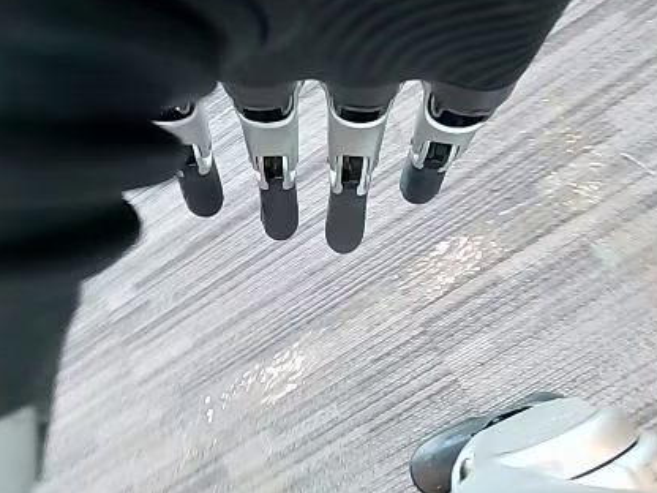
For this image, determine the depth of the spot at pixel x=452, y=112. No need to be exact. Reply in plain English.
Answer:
Close to 128mm.
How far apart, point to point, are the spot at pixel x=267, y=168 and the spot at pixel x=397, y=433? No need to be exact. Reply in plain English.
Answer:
About 464mm, straight-line.
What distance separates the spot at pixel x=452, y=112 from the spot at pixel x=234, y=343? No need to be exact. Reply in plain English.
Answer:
Straight line: 530mm.
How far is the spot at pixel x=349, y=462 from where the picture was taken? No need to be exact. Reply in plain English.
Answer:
I'd say 541mm.
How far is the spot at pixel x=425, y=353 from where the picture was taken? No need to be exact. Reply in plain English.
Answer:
Its depth is about 555mm.
